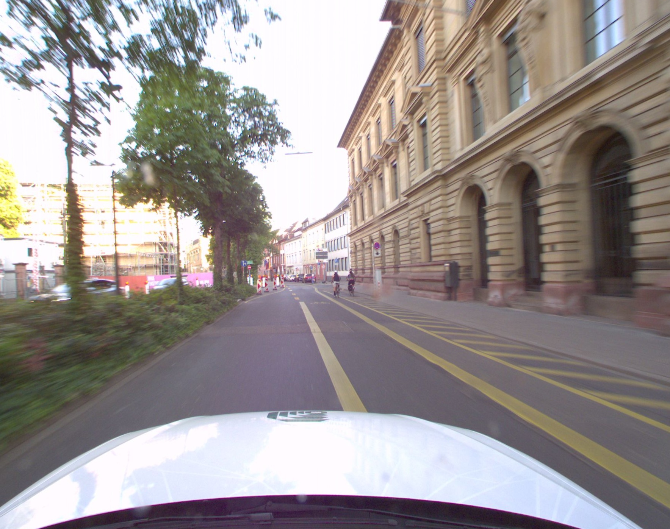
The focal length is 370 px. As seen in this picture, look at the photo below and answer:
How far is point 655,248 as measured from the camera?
27.3 ft

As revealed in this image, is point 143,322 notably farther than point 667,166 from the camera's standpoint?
No

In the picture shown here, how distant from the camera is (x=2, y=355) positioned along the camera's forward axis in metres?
3.38

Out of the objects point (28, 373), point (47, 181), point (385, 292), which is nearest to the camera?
point (28, 373)

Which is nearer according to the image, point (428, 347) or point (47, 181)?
point (47, 181)

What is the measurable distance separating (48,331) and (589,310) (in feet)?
40.3

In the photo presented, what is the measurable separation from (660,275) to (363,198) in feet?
96.2

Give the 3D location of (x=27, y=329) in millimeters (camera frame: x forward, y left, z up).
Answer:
(4675, 4330, -897)

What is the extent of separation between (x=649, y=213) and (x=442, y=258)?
30.8 feet

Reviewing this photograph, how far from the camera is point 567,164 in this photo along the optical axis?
10.9m

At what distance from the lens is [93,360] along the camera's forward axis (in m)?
5.00

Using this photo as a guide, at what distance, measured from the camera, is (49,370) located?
14.1ft

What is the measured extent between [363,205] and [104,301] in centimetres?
3279

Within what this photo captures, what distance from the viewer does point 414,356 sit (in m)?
6.76

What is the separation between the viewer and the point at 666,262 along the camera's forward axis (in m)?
8.19

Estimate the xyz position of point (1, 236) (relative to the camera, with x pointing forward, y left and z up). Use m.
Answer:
(26.52, 26.72, 2.23)

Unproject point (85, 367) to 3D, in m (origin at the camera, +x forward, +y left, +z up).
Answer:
(4.62, 3.42, -1.39)

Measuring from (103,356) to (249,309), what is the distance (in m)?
10.7

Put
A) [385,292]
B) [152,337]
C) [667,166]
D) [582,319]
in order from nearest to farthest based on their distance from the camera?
[152,337]
[667,166]
[582,319]
[385,292]

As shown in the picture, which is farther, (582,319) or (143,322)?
(582,319)

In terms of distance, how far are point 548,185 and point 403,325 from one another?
568 cm

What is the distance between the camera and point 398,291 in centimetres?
2422

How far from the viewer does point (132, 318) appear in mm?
6293
